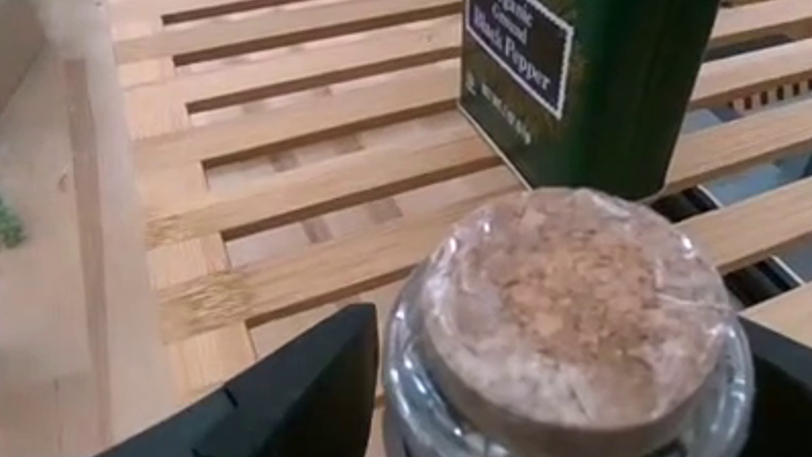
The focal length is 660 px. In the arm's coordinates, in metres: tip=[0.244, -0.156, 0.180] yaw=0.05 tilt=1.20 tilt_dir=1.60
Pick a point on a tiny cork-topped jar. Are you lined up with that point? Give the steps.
Tiny cork-topped jar: at (562, 290)
Spot straight below the gripper: (521, 406)
Error right in the image: about -0.003 m
Error up in the image: about -0.022 m (measured in the arm's xy plane; from this camera angle, the point appears above the landing spot)
Image right, in the arm's axes = (cos(yaw), sin(yaw)) = (cos(0.05), sin(0.05)) = (0.999, 0.050)
Image up, in the arm's axes = (-sin(yaw), cos(yaw)) = (-0.050, 0.999)
Move = error right * image right + error up * image up = -0.003 * (0.999, 0.050) + (-0.022) * (-0.050, 0.999) = (-0.002, -0.022) m
New position = tip + move = (0.244, -0.156) + (-0.002, -0.022) = (0.242, -0.178) m
Length of the move = sqrt((-0.002)^2 + (-0.022)^2) = 0.022 m
Lined up (within 0.02 m)? 0.022 >= 0.02, so no
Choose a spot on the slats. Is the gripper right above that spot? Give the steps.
Slats: at (796, 188)
Spot straight below the gripper: (521, 406)
Error right in the image: about 0.074 m
Error up in the image: about 0.064 m
Image right, in the arm's axes = (cos(yaw), sin(yaw)) = (cos(0.05), sin(0.05)) = (0.999, 0.050)
Image up, in the arm's axes = (-sin(yaw), cos(yaw)) = (-0.050, 0.999)
Move = error right * image right + error up * image up = 0.074 * (0.999, 0.050) + 0.064 * (-0.050, 0.999) = (0.071, 0.068) m
New position = tip + move = (0.244, -0.156) + (0.071, 0.068) = (0.315, -0.088) m
Length of the move = sqrt(0.071^2 + 0.068^2) = 0.098 m
Lined up (within 0.02 m)? 0.098 >= 0.02, so no
